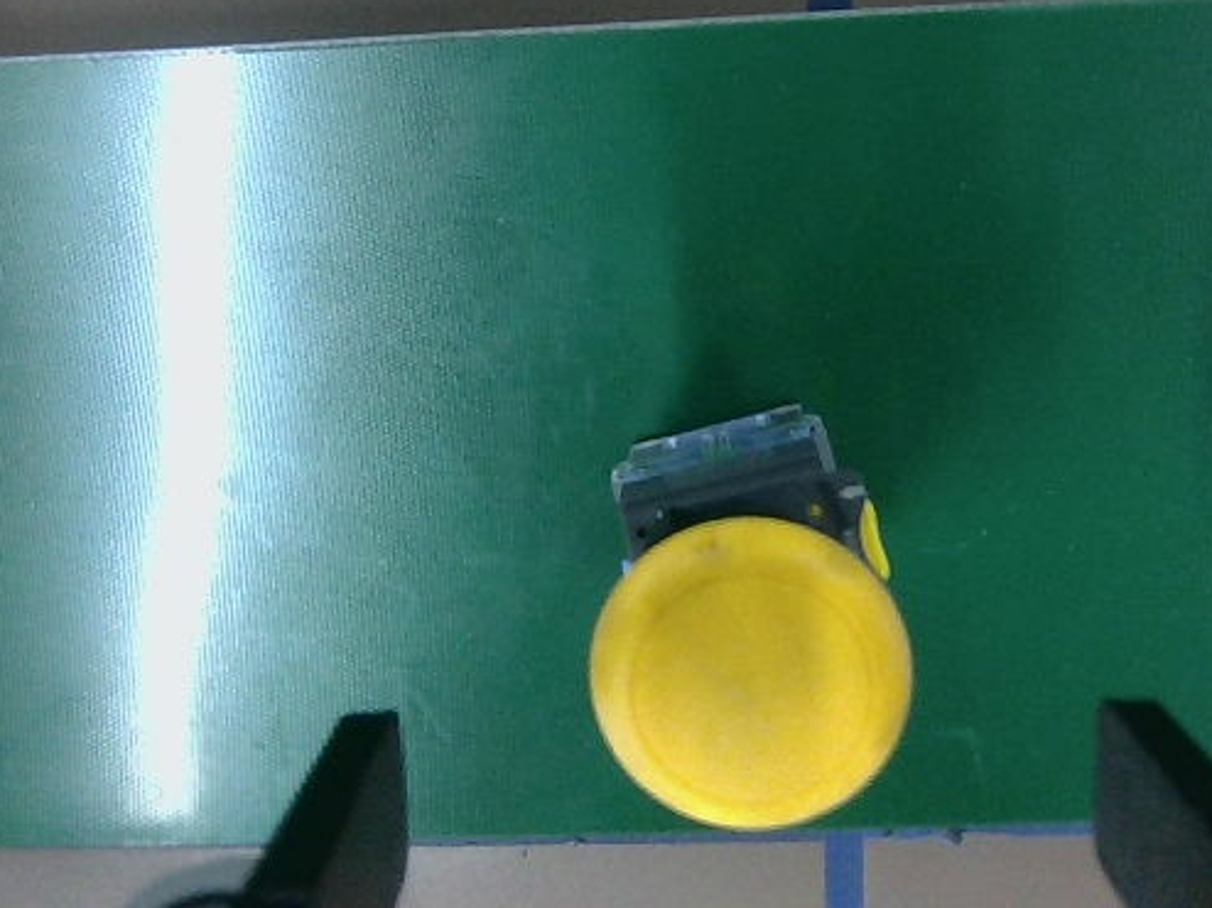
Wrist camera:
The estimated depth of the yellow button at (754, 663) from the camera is 0.15 m.
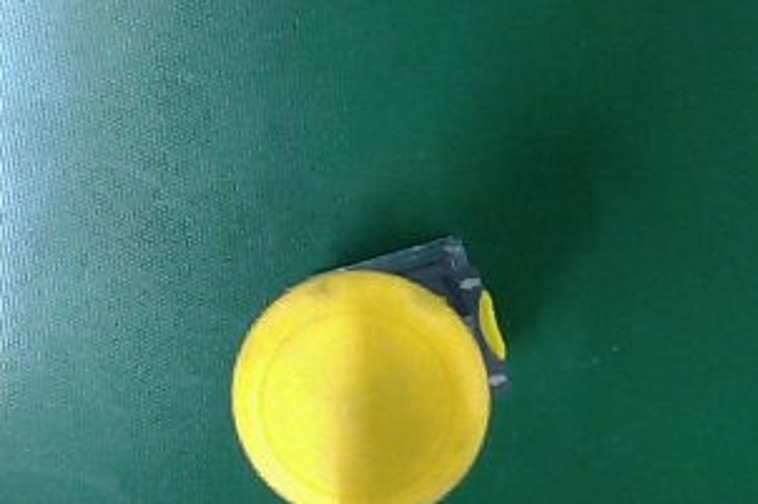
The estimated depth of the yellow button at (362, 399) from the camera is 0.18 m.
